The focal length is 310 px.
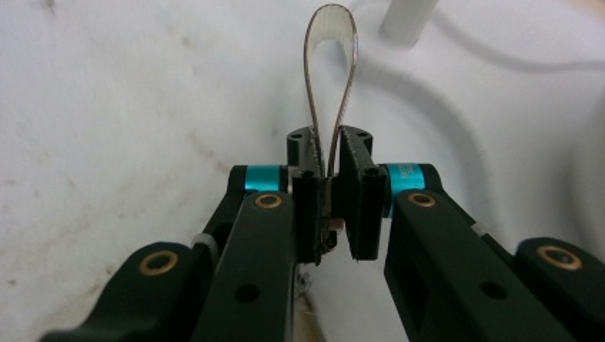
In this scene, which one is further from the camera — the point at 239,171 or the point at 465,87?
the point at 465,87

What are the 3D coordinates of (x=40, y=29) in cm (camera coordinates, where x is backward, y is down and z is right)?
(-14.6, -6.7, -12.4)

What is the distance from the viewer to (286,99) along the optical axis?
14.2 cm

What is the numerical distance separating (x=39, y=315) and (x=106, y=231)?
0.030 meters

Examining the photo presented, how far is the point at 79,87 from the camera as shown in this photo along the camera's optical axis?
5.30 inches

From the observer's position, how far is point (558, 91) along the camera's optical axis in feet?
0.465

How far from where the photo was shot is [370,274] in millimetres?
113

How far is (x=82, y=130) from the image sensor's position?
12.6cm

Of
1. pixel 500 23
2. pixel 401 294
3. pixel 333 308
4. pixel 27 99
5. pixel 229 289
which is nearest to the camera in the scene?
pixel 229 289

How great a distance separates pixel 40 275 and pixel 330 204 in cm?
9.9

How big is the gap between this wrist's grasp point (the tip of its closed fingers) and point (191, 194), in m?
0.052

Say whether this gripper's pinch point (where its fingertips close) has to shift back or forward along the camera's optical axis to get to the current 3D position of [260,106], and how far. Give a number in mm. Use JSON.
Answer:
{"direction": "forward", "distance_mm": 26}

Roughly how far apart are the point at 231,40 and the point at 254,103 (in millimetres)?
40

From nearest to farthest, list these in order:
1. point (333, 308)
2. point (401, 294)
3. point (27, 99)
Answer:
point (401, 294) → point (333, 308) → point (27, 99)

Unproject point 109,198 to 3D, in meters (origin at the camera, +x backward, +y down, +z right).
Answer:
(-0.115, 0.011, -0.072)

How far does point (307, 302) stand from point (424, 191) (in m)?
0.058

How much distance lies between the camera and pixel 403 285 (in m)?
0.073

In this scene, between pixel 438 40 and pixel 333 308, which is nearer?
pixel 333 308

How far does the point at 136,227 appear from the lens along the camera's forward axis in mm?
112

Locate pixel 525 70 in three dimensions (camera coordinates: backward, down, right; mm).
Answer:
(-146, -47, 106)

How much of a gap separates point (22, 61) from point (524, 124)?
22.1 cm

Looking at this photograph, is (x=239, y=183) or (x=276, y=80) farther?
(x=276, y=80)

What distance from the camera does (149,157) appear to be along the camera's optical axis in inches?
4.87

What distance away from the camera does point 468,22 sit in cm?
15.8

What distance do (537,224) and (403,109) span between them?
0.070m

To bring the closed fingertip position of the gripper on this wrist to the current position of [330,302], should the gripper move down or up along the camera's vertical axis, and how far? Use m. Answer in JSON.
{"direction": "down", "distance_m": 0.039}

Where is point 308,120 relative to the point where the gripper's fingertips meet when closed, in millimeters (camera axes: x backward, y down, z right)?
(-23, -28, -6)
